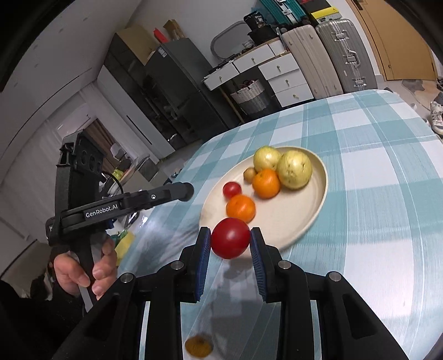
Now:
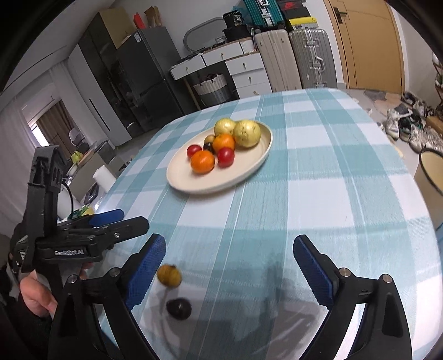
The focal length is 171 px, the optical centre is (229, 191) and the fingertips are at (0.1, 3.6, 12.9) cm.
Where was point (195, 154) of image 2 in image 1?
[232, 199]
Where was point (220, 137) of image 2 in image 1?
[261, 176]
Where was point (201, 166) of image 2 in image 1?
[239, 216]
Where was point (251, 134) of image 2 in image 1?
[300, 173]
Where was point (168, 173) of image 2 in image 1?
[204, 213]
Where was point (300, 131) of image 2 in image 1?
[359, 159]
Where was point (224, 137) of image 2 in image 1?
[266, 175]
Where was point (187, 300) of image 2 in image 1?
out of view
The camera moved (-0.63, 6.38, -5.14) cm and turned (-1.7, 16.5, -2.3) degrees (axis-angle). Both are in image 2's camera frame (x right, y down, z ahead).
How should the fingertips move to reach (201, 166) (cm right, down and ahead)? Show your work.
Match in image 1: (239, 216)
Lens distortion: small
With the camera's turn undone = (239, 216) rotated by (1.7, -16.5, 2.3) degrees = (188, 211)
Disparity in y = 211 - 166 = 45 px
Pixels from centre = 211 - 191 = 20 px
Depth = (focal length * move down - pixels from centre * move ahead) / disparity = (171 * 6.38 - 20 * (-5.14)) / 45 = (1090.98 - (-102.8)) / 45 = 1193.78 / 45 = 26.5 cm
Right of the camera: about -4.5 cm
Down from the camera: about -4.0 cm
Offset = (right, down, depth) - fingertips = (-4.5, -4.0, 26.5) - (0.1, 3.6, 12.9) = (-4.6, -7.6, 13.6) cm
Between the fingers? no
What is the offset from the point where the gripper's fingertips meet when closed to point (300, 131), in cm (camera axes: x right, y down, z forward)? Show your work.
Match in image 1: (359, 159)
Lens distortion: too large to triangulate
Estimated depth: about 27.1 cm
Right of the camera: about 12.5 cm
Down from the camera: about -10.6 cm
Offset = (right, down, depth) - fingertips = (12.5, -10.6, 27.1) - (0.1, 3.6, 12.9) = (12.4, -14.2, 14.2) cm
Between the fingers? no
